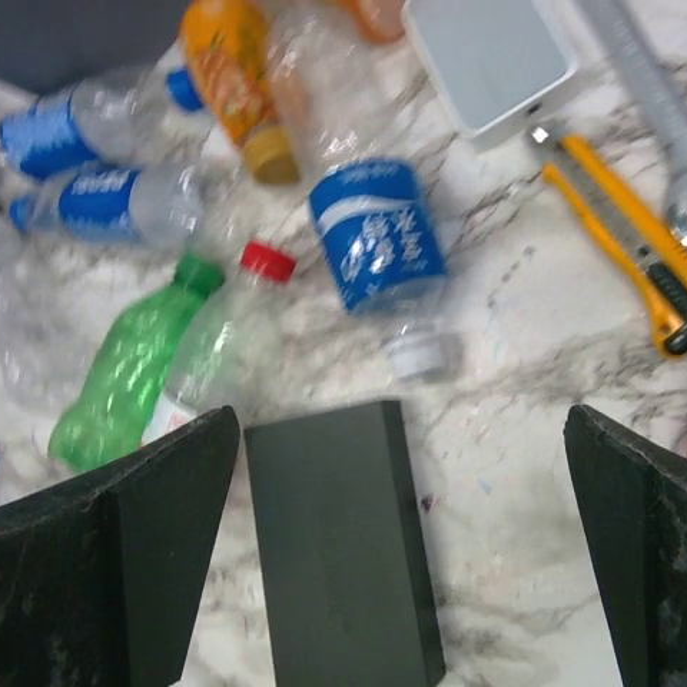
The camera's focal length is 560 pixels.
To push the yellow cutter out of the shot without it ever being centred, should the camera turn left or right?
left
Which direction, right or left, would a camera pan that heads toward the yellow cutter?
right
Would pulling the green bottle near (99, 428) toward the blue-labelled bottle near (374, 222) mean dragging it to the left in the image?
no
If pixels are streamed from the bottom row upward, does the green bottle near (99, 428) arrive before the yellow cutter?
yes
